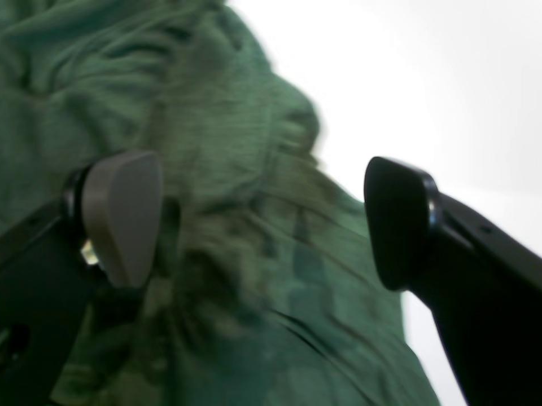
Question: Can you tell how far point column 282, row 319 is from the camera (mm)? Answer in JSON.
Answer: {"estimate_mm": 180}

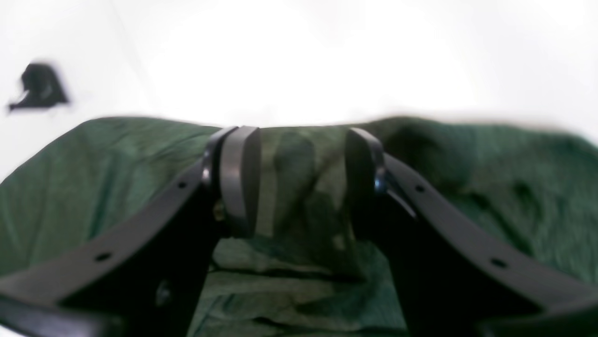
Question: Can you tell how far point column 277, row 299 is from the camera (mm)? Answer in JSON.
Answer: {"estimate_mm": 150}

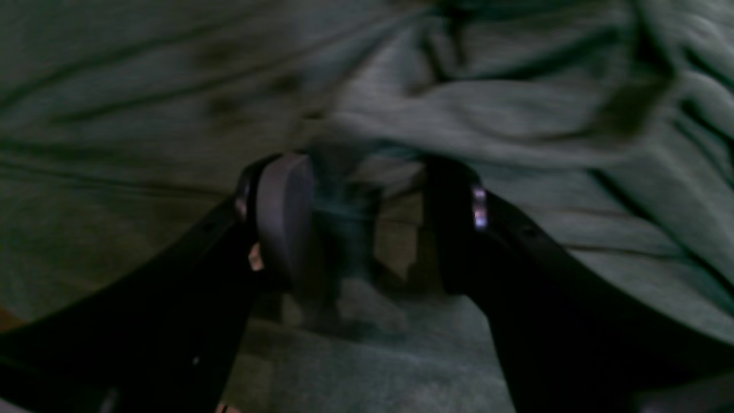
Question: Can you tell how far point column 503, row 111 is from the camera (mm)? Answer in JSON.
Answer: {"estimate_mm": 110}

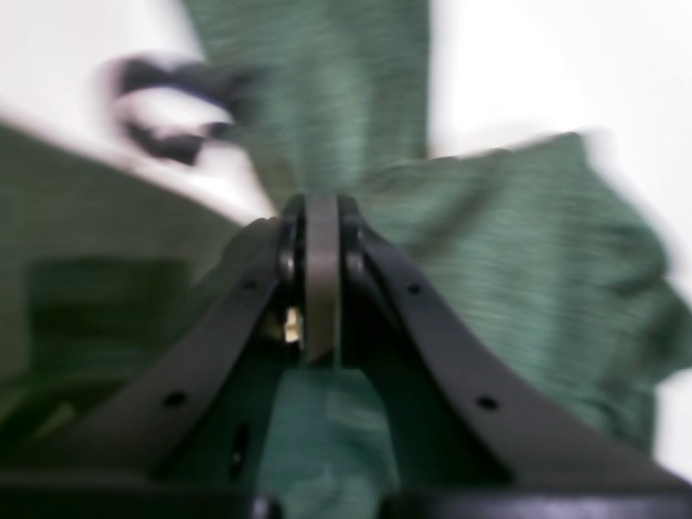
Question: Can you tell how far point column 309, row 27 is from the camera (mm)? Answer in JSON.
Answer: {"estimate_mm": 152}

